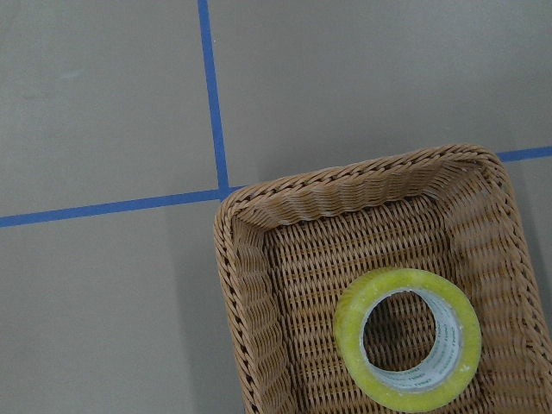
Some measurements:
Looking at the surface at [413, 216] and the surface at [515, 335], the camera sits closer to the surface at [515, 335].
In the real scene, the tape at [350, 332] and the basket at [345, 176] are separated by 13 cm, point to point.
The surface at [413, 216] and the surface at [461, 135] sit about 10 cm from each other.
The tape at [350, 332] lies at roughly 32 cm from the camera.
